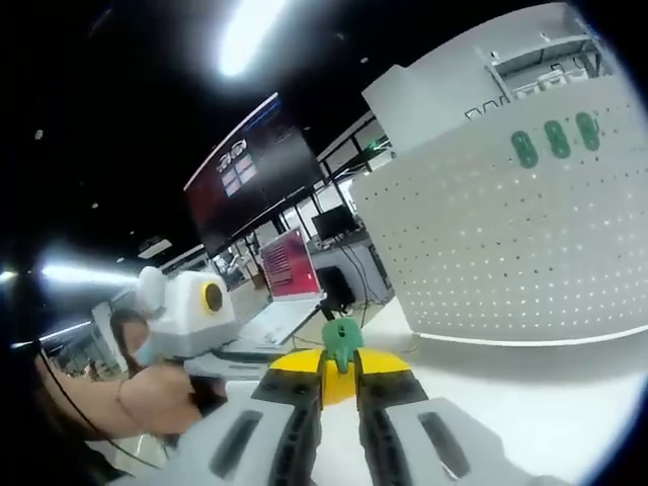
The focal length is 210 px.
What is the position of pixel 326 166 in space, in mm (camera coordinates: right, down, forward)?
(-240, -1917, 4747)

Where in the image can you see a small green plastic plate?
(342, 339)

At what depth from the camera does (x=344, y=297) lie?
2.654m

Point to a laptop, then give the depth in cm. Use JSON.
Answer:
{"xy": [289, 277], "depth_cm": 79.0}

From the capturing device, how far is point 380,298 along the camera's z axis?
265.7 cm

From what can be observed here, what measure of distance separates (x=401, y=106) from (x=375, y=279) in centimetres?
230.3

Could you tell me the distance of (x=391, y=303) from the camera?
2.215 feet

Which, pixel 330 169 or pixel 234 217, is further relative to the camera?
pixel 330 169

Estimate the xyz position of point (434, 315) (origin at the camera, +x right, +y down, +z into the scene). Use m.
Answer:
(0.197, 0.134, 0.386)

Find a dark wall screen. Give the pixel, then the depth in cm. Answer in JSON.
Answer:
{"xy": [253, 172], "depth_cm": 61.9}

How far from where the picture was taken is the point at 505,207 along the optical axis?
0.209m

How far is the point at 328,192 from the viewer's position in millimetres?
5186

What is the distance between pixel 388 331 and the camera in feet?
1.759

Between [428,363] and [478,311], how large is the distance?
0.475ft

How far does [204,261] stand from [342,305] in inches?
204.21

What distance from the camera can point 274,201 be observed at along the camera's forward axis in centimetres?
62.3

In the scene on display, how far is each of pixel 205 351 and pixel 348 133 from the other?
4.372 metres

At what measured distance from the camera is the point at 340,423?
0.300 m

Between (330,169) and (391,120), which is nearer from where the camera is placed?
(391,120)

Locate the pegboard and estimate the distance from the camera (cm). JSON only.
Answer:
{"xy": [505, 242], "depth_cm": 22.7}

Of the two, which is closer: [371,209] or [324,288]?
[371,209]
